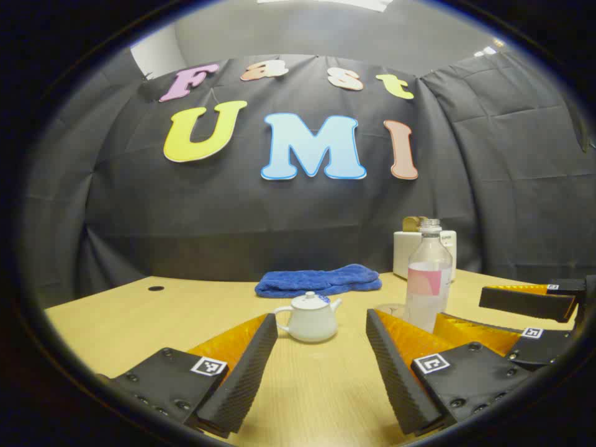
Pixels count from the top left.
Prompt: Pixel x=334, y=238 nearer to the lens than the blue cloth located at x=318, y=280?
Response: No.

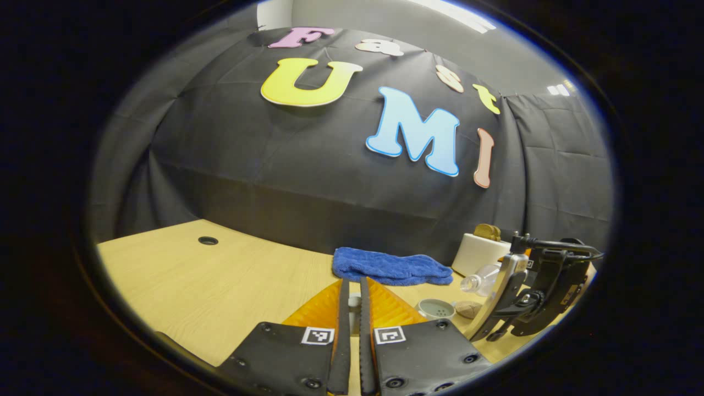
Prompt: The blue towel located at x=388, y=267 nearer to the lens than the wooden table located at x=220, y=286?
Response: No.

